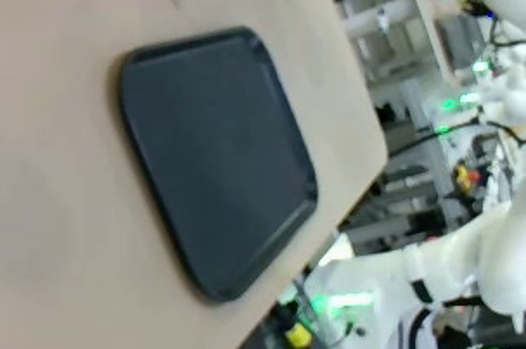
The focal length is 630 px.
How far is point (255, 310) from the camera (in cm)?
66.0
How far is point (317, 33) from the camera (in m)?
1.075
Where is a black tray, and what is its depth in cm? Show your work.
Pixel: (211, 126)
Edges: (178, 42), (267, 265)
Apparent size = sqrt((267 - 178)^2 + (265 - 42)^2) = 240 px
Physical size: about 26.3 cm
Depth = focal length * physical size / apparent size = 630 * 26.3 / 240 = 69.0 cm
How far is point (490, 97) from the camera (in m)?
2.597
